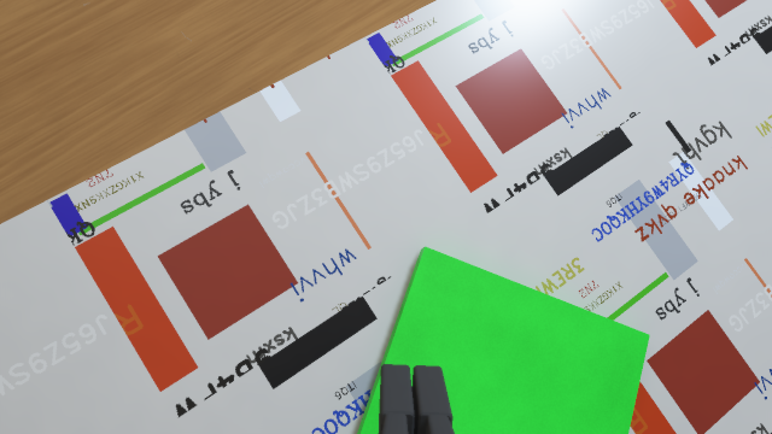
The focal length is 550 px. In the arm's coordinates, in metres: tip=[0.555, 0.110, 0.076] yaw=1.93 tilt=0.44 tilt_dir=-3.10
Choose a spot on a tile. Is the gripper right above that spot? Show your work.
Tile: pixel (513, 355)
Where the gripper would land: (369, 379)
Gap right in the picture: about 0.060 m
Gap up in the picture: about 0.013 m
Picture right, in the arm's axes = (cos(yaw), sin(yaw)) = (cos(1.93), sin(1.93)) = (-0.352, 0.936)
Picture up, in the arm's axes = (-sin(yaw), cos(yaw)) = (-0.936, -0.352)
Move = gap right * picture right + gap up * picture up = 0.060 * (-0.352, 0.936) + 0.013 * (-0.936, -0.352) = (-0.033, 0.052) m
New position = tip + move = (0.555, 0.110) + (-0.033, 0.052) = (0.522, 0.162) m
Distance to move = sqrt((-0.033)^2 + 0.052^2) = 0.062 m
Lined up (within 0.02 m)? 0.062 >= 0.02, so no
